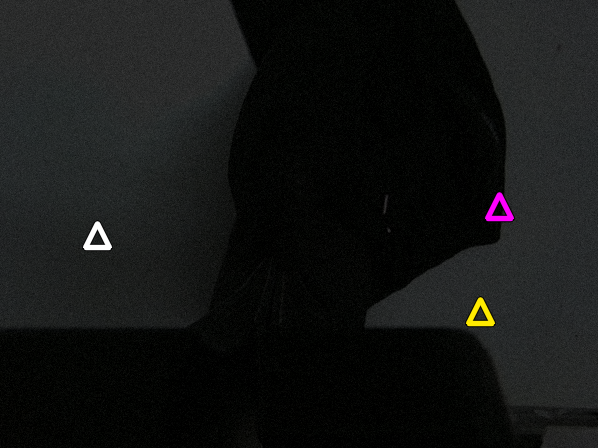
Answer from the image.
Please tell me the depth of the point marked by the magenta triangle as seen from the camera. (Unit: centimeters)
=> 43.3
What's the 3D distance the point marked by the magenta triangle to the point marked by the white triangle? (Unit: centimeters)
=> 43.6
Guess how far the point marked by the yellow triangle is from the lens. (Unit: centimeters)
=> 49.3
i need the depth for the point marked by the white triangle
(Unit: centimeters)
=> 33.1
